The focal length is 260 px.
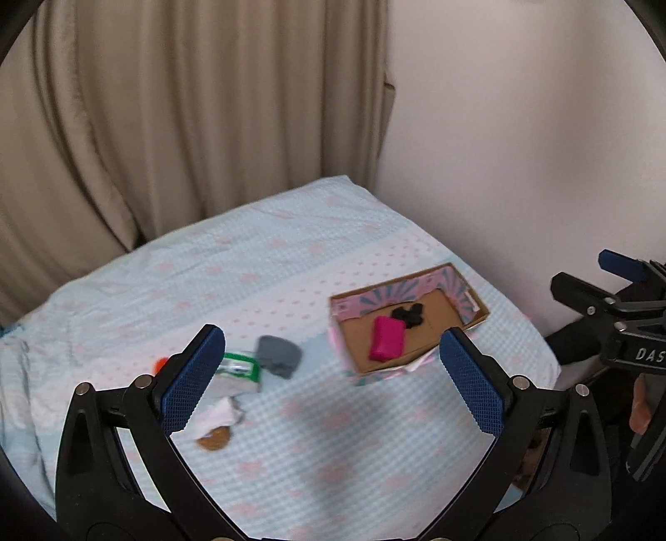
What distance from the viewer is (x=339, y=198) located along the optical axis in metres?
0.985

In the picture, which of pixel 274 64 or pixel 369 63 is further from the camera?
pixel 369 63

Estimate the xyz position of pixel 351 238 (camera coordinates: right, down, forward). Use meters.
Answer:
(0.062, -0.071, 0.869)

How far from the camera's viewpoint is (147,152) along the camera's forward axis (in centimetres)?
62.7

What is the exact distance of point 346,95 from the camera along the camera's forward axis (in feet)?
2.912

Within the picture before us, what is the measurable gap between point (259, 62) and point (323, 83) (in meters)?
0.289

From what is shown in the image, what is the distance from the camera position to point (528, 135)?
1.645 feet

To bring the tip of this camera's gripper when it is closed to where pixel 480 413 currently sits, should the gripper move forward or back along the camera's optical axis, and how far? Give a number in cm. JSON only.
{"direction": "back", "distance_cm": 6.3}

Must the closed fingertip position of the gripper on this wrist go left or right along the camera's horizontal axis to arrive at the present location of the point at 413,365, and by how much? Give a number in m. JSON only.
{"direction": "right", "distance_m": 0.172}

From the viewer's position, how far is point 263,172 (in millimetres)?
933

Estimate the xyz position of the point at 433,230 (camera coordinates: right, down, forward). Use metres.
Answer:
(0.412, -0.119, 1.000)

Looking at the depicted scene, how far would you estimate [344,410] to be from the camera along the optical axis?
0.475m

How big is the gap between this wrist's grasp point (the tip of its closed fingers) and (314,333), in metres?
0.507

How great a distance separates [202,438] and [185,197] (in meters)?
0.788

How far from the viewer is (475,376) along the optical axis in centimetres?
7.5

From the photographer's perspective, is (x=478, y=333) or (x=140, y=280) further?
(x=140, y=280)

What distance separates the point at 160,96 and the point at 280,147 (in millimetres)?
502

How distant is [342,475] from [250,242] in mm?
705

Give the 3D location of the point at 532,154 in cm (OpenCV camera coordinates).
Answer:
(56.1, -29.6, 51.4)

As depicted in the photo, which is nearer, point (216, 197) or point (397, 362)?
point (397, 362)

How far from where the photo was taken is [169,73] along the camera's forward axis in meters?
0.529

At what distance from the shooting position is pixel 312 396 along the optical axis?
0.498 m

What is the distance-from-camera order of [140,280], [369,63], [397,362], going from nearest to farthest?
[397,362]
[140,280]
[369,63]

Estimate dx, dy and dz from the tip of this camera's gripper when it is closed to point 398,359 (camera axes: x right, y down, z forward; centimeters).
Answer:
(13.0, 16.4, 34.2)

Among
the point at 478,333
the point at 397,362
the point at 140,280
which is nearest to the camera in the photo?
the point at 397,362

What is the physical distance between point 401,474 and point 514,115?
3.058 feet

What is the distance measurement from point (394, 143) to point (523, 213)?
0.619 metres
